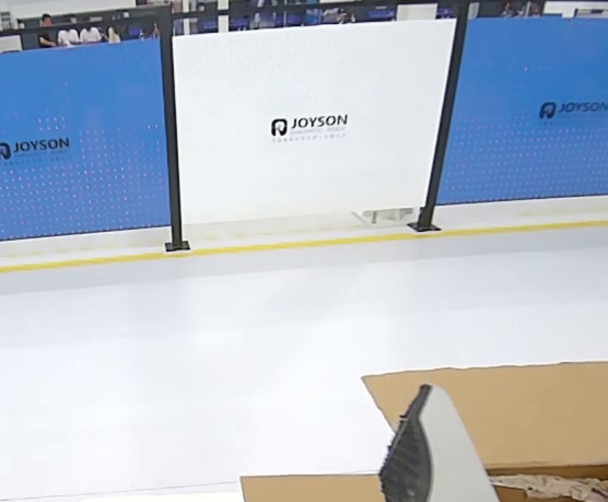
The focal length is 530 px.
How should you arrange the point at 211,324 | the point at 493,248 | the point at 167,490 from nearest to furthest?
the point at 167,490 < the point at 211,324 < the point at 493,248

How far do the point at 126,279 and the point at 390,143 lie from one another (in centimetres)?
159.4

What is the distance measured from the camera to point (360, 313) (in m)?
2.397

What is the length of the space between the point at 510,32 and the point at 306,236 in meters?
1.373

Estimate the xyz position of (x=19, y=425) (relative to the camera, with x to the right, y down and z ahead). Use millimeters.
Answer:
(-877, 534, 1445)

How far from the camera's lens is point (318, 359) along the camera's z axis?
2006 mm

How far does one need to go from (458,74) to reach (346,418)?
211.5cm

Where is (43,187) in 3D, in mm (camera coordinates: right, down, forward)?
(-1360, -377, 2675)

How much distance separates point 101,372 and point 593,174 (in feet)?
10.124

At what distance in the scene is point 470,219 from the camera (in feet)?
12.153

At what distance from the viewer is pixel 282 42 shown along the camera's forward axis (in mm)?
2825

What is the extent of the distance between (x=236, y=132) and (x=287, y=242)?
667 mm

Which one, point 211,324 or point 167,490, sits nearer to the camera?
point 167,490

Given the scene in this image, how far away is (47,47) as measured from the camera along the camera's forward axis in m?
2.647

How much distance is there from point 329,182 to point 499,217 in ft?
3.924

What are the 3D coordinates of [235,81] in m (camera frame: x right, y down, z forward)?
(-0.344, -0.836, 2.817)

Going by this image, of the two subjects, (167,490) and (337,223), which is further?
(337,223)

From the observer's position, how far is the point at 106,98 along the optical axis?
8.704 ft

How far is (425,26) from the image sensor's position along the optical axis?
119.03 inches

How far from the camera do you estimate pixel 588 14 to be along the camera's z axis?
342.7 cm

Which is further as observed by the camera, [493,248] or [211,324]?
[493,248]

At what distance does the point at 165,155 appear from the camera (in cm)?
283.4

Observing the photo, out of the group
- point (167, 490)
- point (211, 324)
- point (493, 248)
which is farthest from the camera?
point (493, 248)
